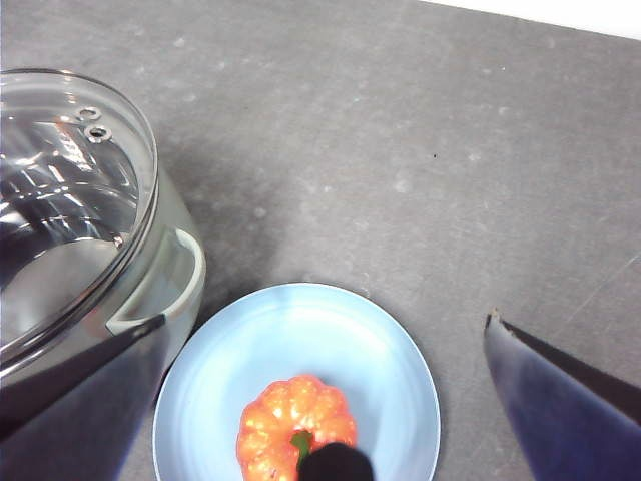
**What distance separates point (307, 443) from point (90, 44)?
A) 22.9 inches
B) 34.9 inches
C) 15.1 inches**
A

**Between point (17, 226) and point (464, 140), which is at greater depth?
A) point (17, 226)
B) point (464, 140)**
B

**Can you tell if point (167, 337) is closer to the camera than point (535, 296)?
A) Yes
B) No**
A

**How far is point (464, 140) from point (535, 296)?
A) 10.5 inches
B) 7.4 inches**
B

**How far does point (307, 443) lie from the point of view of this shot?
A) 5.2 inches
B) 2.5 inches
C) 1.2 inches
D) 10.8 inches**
D

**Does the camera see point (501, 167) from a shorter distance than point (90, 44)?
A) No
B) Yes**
B

